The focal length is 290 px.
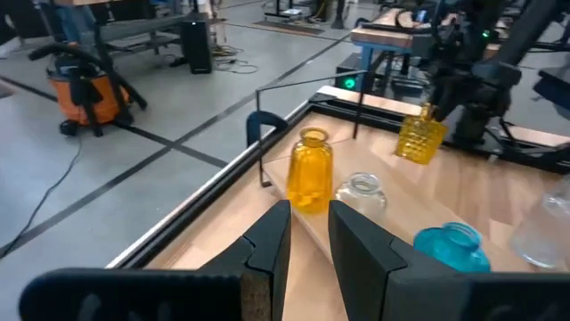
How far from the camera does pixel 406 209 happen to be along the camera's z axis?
1.349 feet

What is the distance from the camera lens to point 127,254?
376 mm

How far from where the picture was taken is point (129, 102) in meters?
2.51

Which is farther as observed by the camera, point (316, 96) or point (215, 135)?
point (215, 135)

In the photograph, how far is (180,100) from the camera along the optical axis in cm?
280.8

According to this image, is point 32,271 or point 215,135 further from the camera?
point 215,135

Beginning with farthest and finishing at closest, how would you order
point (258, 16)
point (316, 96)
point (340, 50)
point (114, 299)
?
point (258, 16)
point (340, 50)
point (316, 96)
point (114, 299)

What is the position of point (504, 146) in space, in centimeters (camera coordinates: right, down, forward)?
(44.9, -3.4, 58.9)

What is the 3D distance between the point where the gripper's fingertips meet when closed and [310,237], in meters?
0.33

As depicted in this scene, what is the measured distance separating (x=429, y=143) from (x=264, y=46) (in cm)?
435.6

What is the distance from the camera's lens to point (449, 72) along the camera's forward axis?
0.44 meters

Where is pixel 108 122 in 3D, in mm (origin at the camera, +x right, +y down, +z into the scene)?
(-1485, -336, 2381)

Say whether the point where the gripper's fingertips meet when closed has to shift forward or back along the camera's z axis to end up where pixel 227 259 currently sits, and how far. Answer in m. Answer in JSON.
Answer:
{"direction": "back", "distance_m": 0.048}

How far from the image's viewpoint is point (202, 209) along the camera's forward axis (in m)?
0.46

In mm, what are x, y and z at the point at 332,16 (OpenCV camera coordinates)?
(894, -2856, 5602)

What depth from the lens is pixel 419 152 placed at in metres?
0.49

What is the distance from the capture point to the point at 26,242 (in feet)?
4.67

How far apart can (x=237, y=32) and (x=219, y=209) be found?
5.22 m

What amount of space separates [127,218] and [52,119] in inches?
61.85

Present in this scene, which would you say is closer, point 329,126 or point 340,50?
point 329,126

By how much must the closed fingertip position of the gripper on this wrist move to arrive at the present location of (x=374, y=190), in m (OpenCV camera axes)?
(0.083, 0.010, 0.196)

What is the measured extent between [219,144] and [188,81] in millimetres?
1392

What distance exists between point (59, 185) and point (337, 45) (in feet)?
13.46

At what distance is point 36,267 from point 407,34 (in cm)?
218.5

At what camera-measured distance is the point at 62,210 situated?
1598mm

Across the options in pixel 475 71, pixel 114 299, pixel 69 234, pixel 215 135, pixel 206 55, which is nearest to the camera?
pixel 114 299

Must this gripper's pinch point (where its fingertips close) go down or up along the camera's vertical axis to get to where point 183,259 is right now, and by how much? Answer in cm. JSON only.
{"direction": "down", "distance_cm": 11.3}
